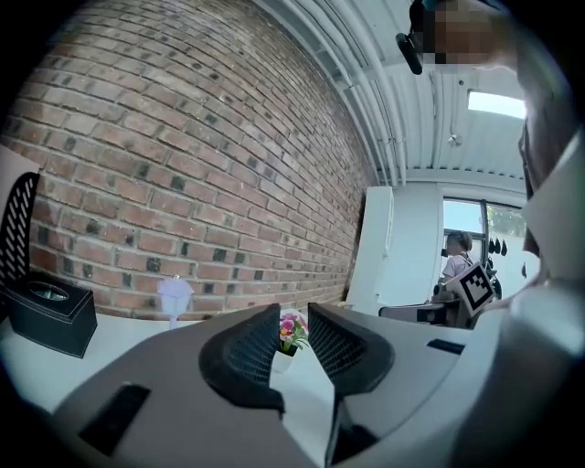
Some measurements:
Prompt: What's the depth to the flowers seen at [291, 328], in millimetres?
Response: 286 millimetres

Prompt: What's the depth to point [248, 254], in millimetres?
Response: 510 millimetres

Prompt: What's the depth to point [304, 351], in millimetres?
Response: 375 millimetres

